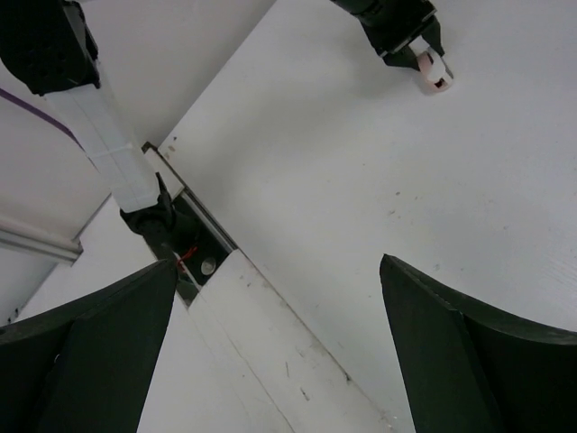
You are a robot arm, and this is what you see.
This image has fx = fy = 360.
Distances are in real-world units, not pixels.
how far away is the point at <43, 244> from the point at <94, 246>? My estimate is 9.5 cm.
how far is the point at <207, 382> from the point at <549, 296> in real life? Somewhere around 43.4 cm.
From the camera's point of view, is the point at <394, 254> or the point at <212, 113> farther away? The point at <212, 113> is more distant.
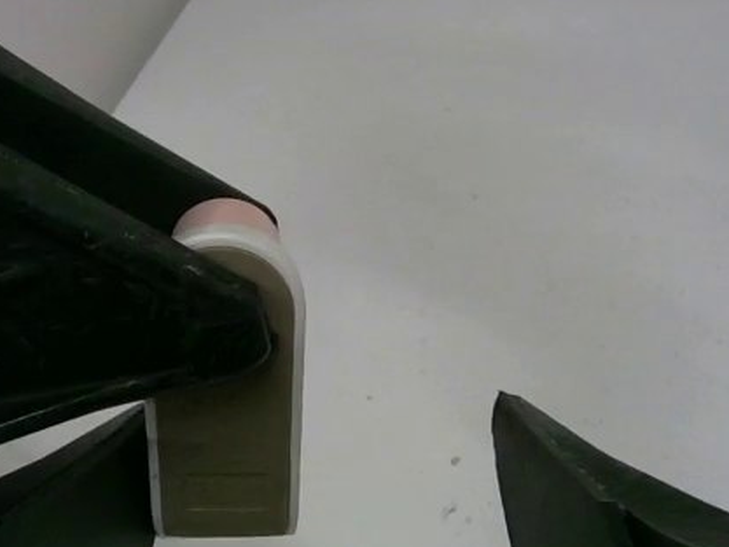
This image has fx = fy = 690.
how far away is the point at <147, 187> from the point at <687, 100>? My estimate is 37.6 cm.
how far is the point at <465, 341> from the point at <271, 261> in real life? Somewhere around 30.3 cm.
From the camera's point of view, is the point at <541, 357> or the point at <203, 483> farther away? The point at <541, 357> is more distant.
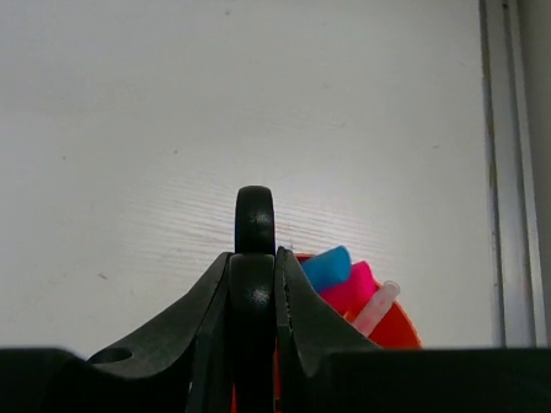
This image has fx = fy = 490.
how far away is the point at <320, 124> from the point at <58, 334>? My estimate is 27.0 cm.
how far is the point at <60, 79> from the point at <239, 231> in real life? Somewhere around 34.1 cm.
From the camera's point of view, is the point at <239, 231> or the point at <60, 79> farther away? The point at <60, 79> is more distant.
